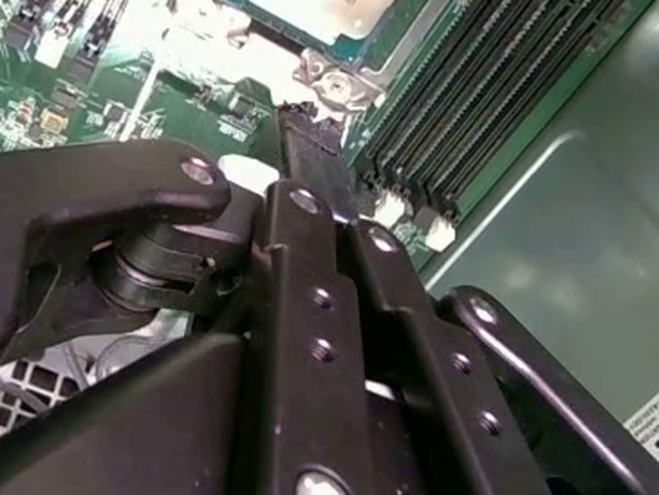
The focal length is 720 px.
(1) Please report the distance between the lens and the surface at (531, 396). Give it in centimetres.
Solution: Relative to the camera, the surface at (531, 396) sits at a depth of 11 cm.
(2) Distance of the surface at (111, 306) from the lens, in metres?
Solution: Looking through the camera, the surface at (111, 306) is about 0.11 m away.
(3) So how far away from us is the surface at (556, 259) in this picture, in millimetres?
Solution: The surface at (556, 259) appears at a camera distance of 214 mm.
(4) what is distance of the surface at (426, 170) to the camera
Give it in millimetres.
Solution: The range from the camera to the surface at (426, 170) is 240 mm.
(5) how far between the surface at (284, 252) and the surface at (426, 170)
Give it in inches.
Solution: In the real scene, the surface at (284, 252) and the surface at (426, 170) are separated by 6 in, point to point.
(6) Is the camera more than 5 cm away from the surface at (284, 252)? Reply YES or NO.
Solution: YES.
